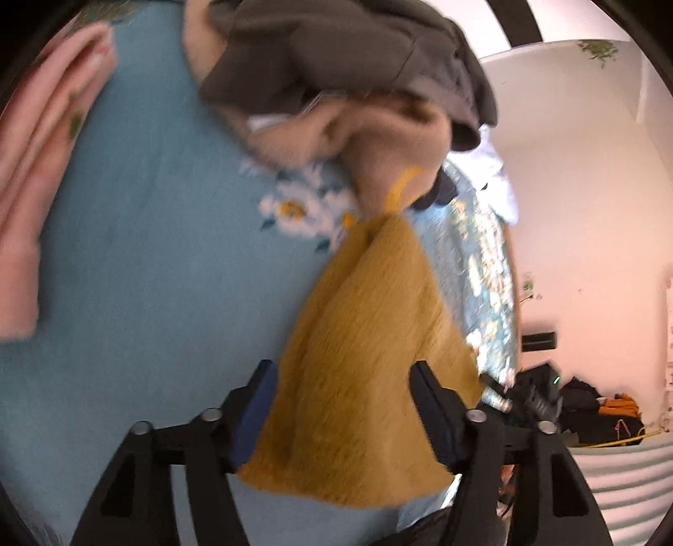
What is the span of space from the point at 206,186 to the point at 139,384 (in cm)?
10.4

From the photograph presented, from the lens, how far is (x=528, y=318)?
66.15 inches

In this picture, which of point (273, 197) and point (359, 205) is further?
point (359, 205)

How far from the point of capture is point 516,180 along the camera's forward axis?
5.679ft

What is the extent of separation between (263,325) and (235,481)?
0.090 m

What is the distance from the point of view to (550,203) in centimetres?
152.0

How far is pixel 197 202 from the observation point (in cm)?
11.4

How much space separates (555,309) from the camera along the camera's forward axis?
1.509m

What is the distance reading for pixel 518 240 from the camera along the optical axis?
175.6 cm

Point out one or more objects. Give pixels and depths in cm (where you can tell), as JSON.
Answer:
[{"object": "folded pink garment", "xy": [38, 177]}, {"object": "blue carpet", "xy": [147, 252], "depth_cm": 9.5}]

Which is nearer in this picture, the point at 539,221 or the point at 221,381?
the point at 221,381

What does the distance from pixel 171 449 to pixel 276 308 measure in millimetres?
95

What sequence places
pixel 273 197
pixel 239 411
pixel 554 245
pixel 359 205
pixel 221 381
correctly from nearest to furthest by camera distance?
1. pixel 239 411
2. pixel 221 381
3. pixel 273 197
4. pixel 359 205
5. pixel 554 245

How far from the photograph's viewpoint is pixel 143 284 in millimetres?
92

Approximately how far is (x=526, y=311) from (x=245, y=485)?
2.244 m

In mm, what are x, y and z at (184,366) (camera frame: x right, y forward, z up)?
(-70, 100, -34)

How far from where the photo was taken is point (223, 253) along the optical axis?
0.402 ft

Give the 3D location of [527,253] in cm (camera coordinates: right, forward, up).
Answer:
(155.5, 169.9, 31.9)
